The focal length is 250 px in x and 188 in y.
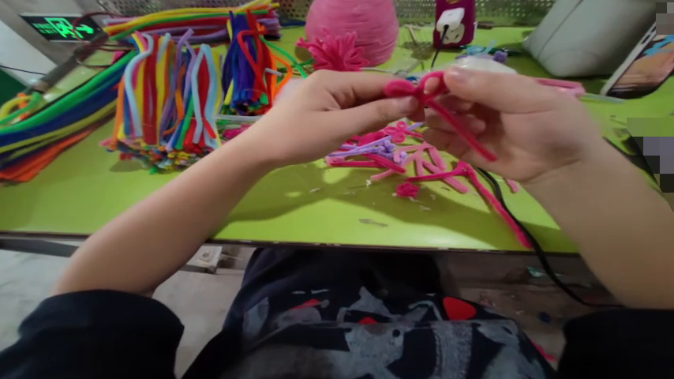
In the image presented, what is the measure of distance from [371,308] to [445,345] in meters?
0.103

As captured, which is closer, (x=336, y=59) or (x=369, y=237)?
(x=369, y=237)

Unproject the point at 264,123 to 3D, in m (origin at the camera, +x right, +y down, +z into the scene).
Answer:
(-0.048, -0.058, 0.165)

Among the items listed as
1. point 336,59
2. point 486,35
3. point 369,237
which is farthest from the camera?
point 486,35

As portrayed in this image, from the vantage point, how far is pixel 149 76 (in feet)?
1.102

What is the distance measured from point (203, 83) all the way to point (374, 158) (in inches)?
11.08

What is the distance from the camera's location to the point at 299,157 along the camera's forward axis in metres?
0.167

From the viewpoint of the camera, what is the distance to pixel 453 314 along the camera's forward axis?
0.807 feet

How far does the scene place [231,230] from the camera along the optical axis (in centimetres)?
24.9

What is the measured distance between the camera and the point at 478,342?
0.591 feet

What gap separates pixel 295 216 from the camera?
0.257 meters

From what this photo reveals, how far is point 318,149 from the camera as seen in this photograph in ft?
0.538

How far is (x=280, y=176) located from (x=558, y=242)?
29.6 centimetres

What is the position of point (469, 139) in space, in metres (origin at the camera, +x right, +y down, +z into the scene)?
(0.092, -0.045, 0.175)

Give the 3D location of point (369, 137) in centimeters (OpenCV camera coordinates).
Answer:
(4.1, -8.8, 32.5)

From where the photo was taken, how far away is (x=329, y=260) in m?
0.368

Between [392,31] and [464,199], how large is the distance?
1.270 ft

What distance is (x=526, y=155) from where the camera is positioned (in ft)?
0.561

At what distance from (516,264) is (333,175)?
1.099 m

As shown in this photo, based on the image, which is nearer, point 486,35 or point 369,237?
point 369,237

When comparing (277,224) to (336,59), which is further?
(336,59)

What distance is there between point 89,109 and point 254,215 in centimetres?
31.1

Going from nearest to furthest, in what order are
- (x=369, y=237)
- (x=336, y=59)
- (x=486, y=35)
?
(x=369, y=237), (x=336, y=59), (x=486, y=35)
